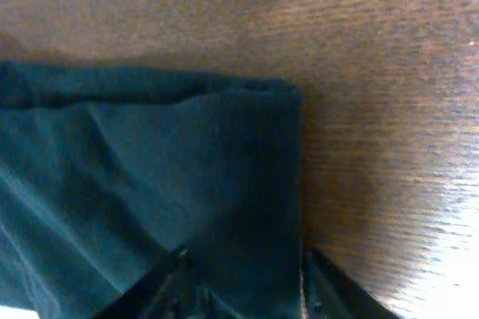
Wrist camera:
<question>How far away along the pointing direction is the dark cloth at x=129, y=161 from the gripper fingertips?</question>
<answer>2.3 centimetres</answer>
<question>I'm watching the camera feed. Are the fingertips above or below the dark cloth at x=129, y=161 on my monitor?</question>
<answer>Below</answer>
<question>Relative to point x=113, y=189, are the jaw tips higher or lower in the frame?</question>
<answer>Lower</answer>
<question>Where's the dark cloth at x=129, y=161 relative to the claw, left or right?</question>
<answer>Left</answer>
